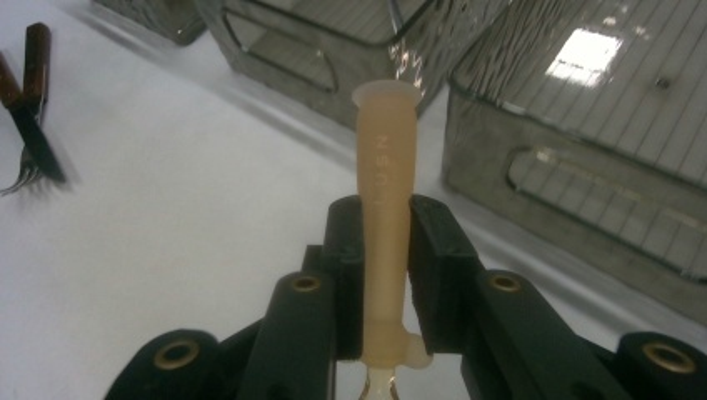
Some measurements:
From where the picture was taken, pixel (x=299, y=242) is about 20 centimetres away.
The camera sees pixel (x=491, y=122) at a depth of 14 centimetres.
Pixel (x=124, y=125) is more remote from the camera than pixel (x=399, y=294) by 18 centimetres.
